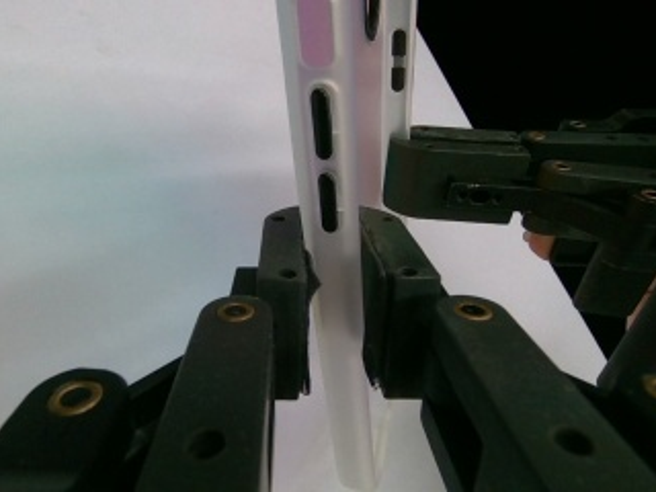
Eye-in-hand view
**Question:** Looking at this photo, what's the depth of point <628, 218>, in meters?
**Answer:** 0.117 meters

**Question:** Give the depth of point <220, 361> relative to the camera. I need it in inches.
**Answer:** 2.5 inches

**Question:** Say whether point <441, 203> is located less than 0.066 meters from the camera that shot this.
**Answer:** no

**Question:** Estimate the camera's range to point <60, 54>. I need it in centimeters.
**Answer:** 19.0 centimeters

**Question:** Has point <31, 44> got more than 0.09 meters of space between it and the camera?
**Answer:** yes

